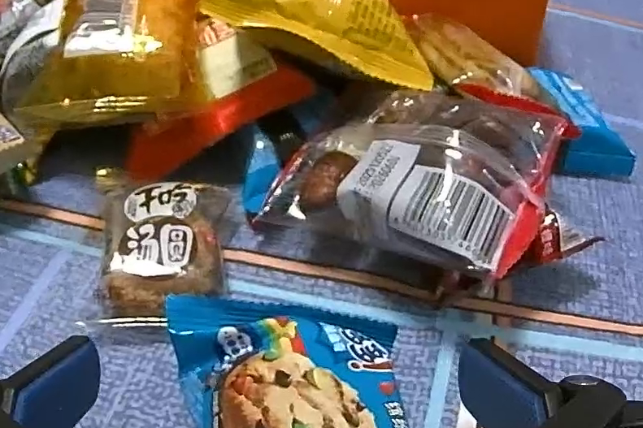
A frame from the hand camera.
Question: Which sits closer to the camera, the biscuit packet at (350, 32) or the barcode at (449, 211), in this frame?
Answer: The barcode

Question: What's the grasp width for the barcode at (449, 211), in inches?
Answer: 1.2 in

Question: Camera distance of the blue packet at (292, 391), in inches?
Answer: 6.1 in

